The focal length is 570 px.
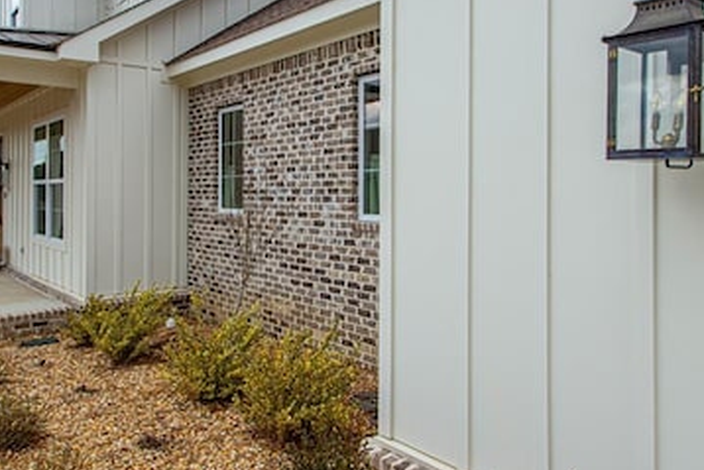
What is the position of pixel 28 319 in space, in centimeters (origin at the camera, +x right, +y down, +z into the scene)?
(-438, 114, 740)

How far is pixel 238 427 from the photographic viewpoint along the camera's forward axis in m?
4.55

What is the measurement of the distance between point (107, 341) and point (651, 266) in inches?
208

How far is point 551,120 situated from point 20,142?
10999mm

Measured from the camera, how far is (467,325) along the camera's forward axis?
10.5 feet

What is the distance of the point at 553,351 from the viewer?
2.84 m

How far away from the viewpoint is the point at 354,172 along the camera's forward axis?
6070 mm

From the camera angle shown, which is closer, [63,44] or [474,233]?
[474,233]

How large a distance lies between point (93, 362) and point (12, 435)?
217 cm

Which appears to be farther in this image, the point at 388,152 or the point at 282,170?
the point at 282,170

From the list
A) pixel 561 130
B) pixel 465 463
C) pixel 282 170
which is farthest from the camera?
pixel 282 170

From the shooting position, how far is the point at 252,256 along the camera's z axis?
7.37m

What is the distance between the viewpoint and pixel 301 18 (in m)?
6.09

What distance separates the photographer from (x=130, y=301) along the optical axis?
272 inches

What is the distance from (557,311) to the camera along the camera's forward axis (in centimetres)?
283

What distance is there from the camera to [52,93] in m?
8.74

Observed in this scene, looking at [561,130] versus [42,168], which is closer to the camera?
[561,130]

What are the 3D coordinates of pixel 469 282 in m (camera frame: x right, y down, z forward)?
(0.60, 0.23, 3.18)

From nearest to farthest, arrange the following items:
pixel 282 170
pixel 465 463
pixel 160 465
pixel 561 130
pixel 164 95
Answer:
pixel 561 130 → pixel 465 463 → pixel 160 465 → pixel 282 170 → pixel 164 95

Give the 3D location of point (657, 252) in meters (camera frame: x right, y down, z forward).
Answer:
(1.21, 0.05, 2.51)

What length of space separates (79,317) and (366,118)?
419cm

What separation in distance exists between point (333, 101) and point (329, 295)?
2147 mm

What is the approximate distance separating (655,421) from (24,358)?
20.6 ft
